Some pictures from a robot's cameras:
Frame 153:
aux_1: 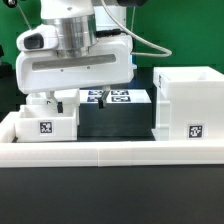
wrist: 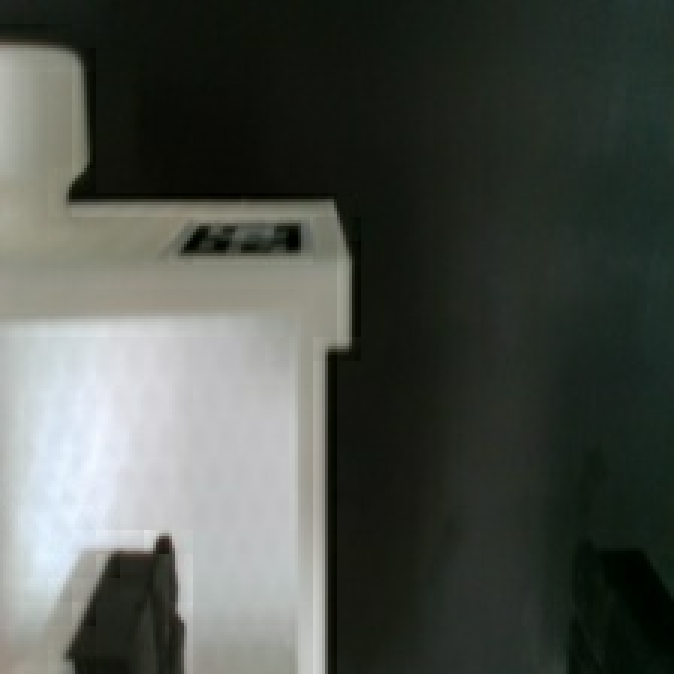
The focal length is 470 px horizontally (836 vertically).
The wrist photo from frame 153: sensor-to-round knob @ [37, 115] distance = 7.9 cm.
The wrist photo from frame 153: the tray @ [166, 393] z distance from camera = 11.5 cm.
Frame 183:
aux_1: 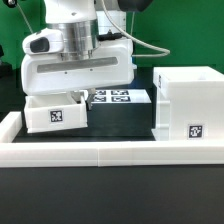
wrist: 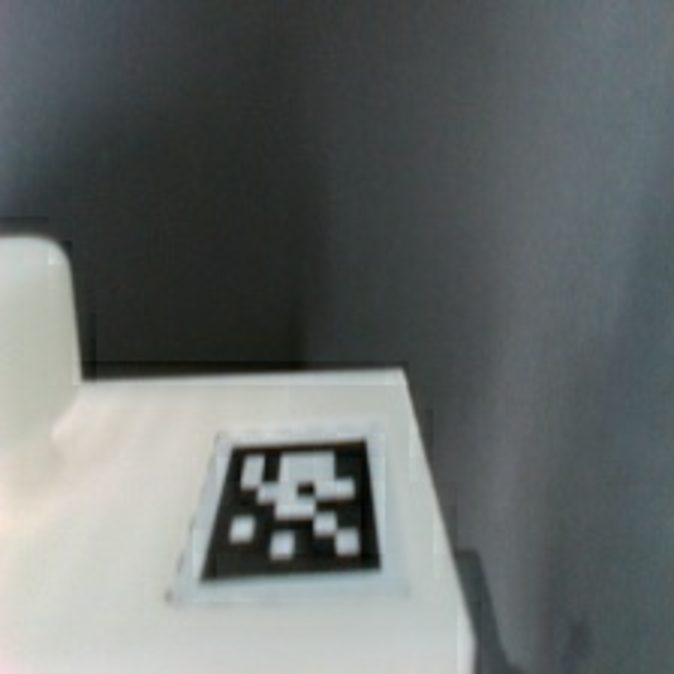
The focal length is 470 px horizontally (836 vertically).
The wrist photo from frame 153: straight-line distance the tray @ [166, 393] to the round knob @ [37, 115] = 4.7 cm.
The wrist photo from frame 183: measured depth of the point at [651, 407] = 11.8 cm.
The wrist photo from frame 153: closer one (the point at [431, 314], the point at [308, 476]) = The point at [308, 476].
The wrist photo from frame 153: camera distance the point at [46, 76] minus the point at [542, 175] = -3.7 cm.
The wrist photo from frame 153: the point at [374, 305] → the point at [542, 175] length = 4.5 cm.
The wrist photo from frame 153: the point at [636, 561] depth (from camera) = 8.0 cm.
